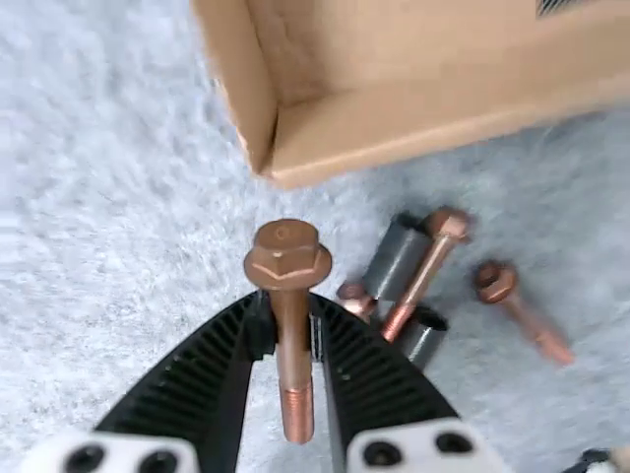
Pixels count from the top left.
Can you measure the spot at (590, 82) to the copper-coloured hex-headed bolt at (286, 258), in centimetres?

9.3 cm.

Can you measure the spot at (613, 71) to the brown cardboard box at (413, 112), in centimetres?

5.3 cm.

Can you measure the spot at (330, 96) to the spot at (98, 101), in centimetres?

8.8 cm.

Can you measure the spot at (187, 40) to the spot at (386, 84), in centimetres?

7.3 cm.

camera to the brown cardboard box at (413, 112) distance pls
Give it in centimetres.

13.6 cm.

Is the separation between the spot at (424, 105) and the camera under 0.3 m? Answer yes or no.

Yes.

